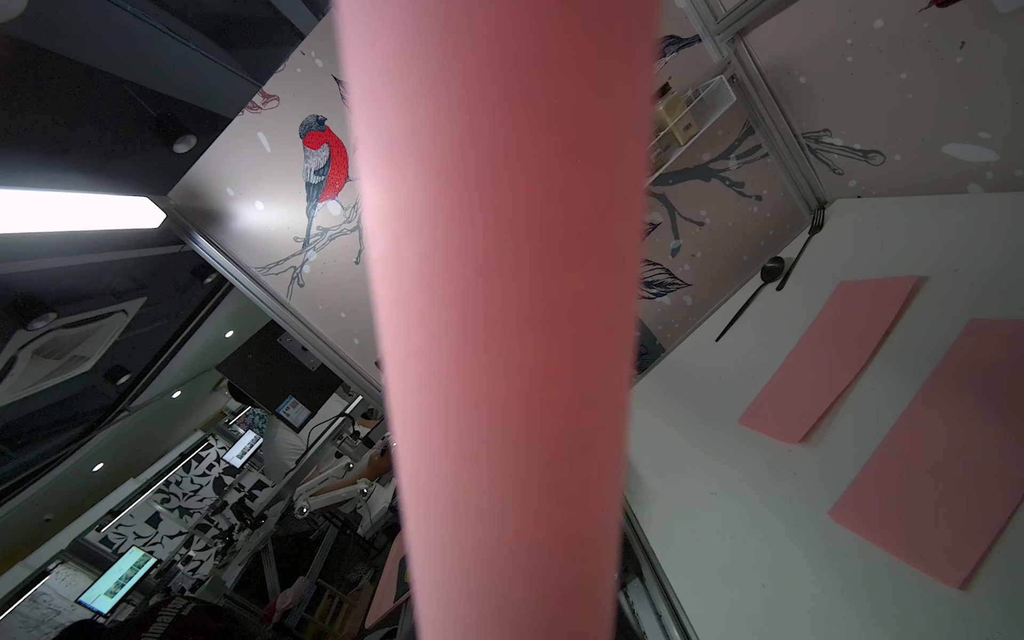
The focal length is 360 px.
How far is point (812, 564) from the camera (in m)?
0.392
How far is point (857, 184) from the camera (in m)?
0.737
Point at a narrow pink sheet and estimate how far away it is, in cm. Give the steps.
Location: (840, 341)
Endpoints: (770, 436), (886, 278)
Apparent span = sqrt((886 - 770)^2 + (436 - 278)^2) = 196 px
True span: about 30.1 cm
Depth = focal length * true span / apparent span = 360 * 30.1 / 196 = 55.3 cm
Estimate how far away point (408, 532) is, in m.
0.071
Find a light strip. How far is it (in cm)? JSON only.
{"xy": [115, 212], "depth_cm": 55.9}
